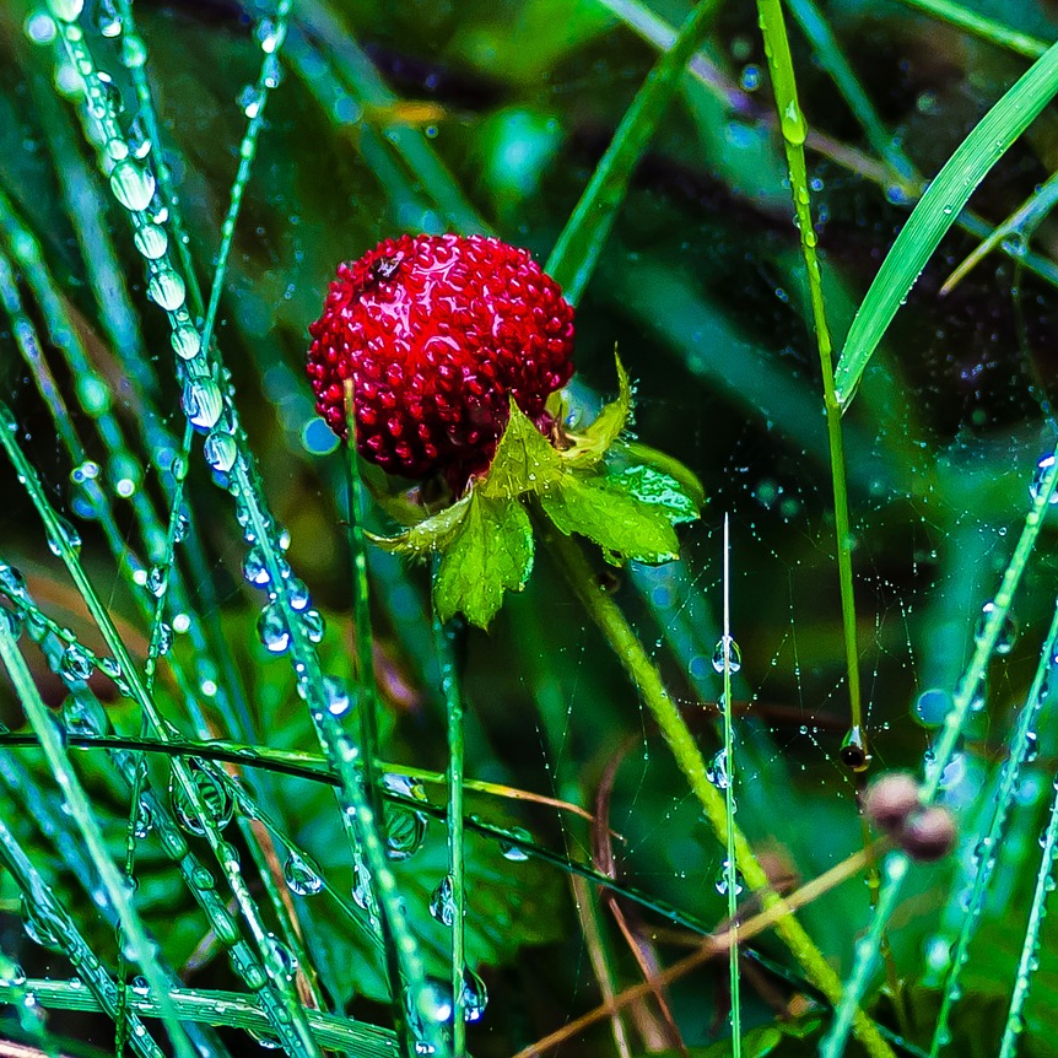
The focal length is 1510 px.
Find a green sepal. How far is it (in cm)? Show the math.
Pixel: (565, 494)
Endpoints: (392, 550), (674, 459)
Apparent size = √((674 - 392)² + (550 - 459)²) = 296 px
Physical size ≈ 1.4 cm
Depth = focal length × physical size / apparent size = 1510 × 1.4 / 296 = 7.1 cm
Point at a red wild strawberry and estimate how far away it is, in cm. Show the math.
Pixel: (440, 349)
Endpoints: (318, 406), (560, 296)
Apparent size = √((560 - 318)² + (406 - 296)²) = 266 px
Physical size ≈ 1.3 cm
Depth = focal length × physical size / apparent size = 1510 × 1.3 / 266 = 7.4 cm
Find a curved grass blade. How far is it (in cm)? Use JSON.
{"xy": [630, 146], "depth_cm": 8.7}
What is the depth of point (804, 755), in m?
0.087
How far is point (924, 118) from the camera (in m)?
0.114
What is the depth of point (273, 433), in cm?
10.9
